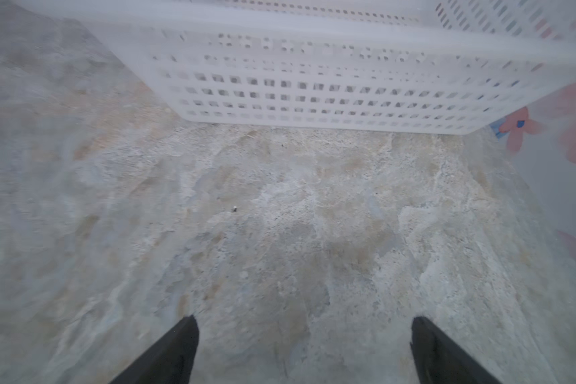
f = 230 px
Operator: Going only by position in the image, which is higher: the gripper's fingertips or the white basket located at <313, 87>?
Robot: The white basket located at <313, 87> is higher in the image.
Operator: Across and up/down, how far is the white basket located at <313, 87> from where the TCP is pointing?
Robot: Adjust 0.2 cm to the right and 8.4 cm up.
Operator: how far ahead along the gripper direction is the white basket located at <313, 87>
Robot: 10.7 cm.
